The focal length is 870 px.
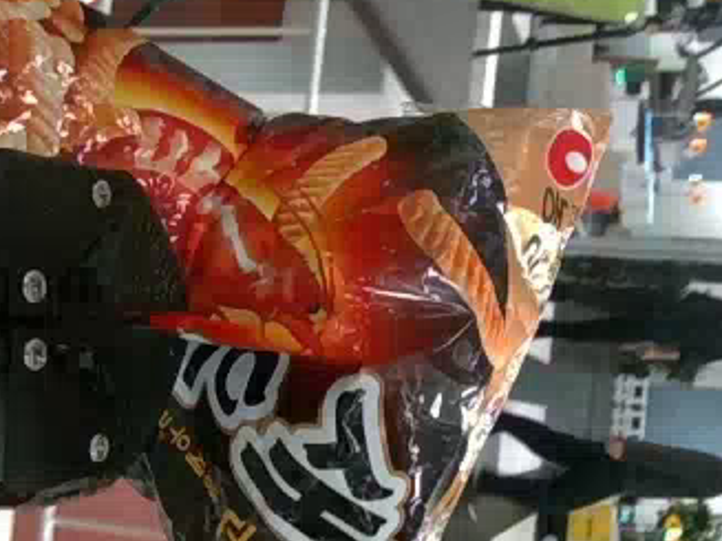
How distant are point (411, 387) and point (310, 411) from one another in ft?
0.07

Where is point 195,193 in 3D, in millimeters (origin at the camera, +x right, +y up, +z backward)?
(-34, 16, -188)

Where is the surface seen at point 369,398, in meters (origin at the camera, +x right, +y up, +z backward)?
(0.002, -0.026, -0.173)

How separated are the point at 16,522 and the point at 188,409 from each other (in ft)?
0.46

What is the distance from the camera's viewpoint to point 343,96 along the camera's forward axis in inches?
60.75

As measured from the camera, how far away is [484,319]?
0.17m

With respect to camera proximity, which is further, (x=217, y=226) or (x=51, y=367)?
(x=217, y=226)

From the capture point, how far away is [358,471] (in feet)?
0.57

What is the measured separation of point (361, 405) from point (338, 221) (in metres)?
0.04

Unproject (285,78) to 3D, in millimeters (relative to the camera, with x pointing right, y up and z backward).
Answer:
(-128, 339, -1592)

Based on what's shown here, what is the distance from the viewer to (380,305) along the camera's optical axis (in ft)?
0.57

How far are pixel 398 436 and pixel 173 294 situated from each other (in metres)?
0.05

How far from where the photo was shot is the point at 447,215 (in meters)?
0.17

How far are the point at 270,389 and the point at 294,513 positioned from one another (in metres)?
0.03

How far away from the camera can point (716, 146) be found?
270.55 inches

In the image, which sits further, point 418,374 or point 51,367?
point 418,374

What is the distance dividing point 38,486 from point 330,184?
0.08 m

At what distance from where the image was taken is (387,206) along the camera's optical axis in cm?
17.7

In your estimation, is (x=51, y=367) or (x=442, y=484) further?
(x=442, y=484)

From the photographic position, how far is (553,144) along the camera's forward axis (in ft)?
0.60

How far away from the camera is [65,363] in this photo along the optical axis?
0.484 feet
